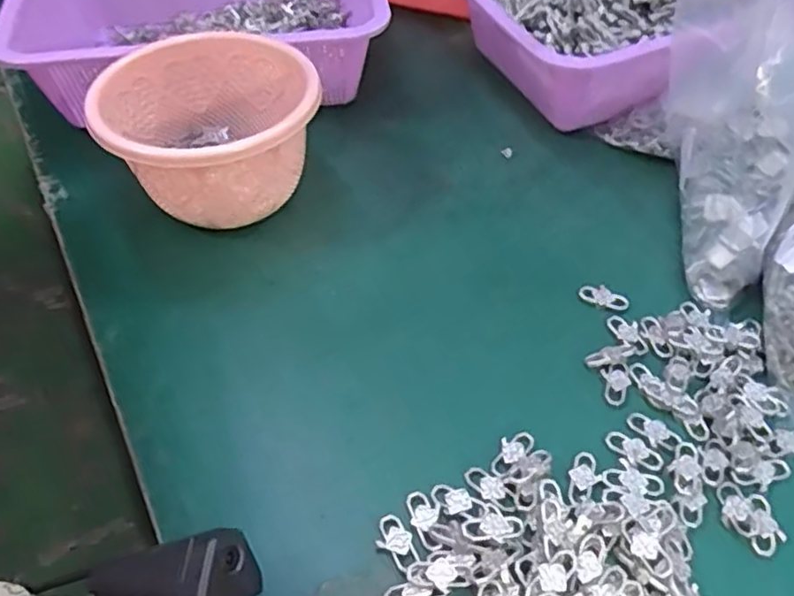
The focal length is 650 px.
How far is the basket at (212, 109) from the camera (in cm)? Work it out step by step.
Edge pixels: (84, 102), (321, 102)
Physical span: about 17.0 cm
Span in pixels = 321 - 84 = 237 px
Distance = focal length * physical span / span in pixels = 650 * 17.0 / 237 = 46.6 cm
